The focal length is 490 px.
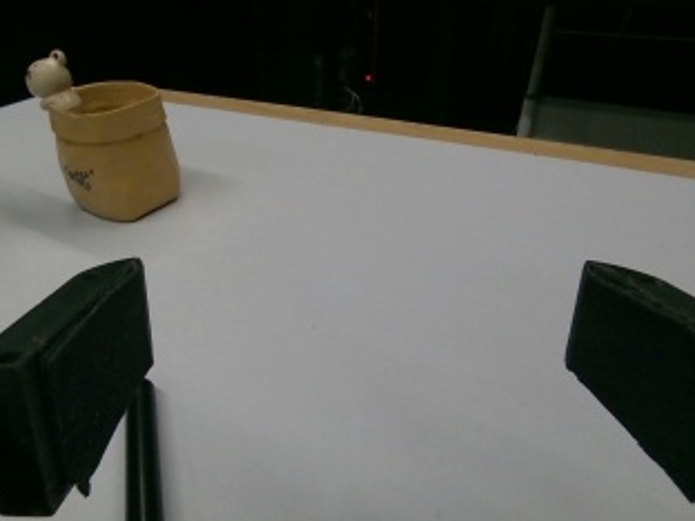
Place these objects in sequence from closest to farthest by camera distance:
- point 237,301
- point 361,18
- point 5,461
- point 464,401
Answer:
point 5,461 → point 464,401 → point 237,301 → point 361,18

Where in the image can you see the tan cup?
[116,152]

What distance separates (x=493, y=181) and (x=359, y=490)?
10.49 inches

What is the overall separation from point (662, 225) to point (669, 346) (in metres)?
0.282

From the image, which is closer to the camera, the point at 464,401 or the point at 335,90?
the point at 464,401

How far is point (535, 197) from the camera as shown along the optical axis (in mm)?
348

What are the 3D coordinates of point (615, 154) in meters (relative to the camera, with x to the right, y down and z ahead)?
(0.241, -0.095, 0.451)

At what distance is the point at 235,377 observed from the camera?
0.209m

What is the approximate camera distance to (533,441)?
18.3cm

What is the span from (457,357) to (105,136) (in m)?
0.243

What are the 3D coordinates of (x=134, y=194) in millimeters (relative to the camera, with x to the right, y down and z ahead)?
(-143, -44, 317)

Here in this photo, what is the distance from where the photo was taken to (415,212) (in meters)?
0.332

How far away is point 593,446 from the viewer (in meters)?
0.182

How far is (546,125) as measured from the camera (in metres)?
1.640

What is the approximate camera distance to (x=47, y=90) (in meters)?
0.295

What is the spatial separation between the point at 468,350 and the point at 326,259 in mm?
101

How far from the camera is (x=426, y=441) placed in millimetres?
183

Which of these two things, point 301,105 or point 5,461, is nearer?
point 5,461
